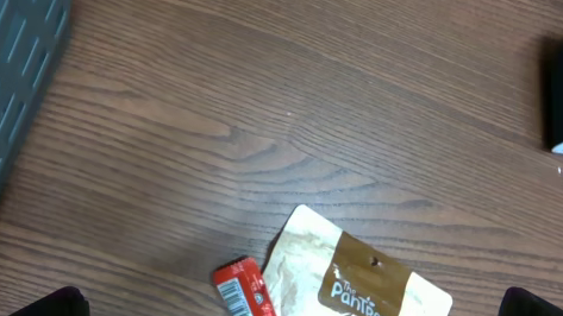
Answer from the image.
If this photo were turned upside down, would the red stick packet at (x=238, y=278) show up to the left or right of the tan PanTree pouch at (x=362, y=313)?
(a) right
(b) left
Answer: (a)
Which is nearer the right edge of the frame, the red stick packet at (x=238, y=278) or the tan PanTree pouch at (x=362, y=313)?
(a) the red stick packet
(b) the tan PanTree pouch
Answer: (b)
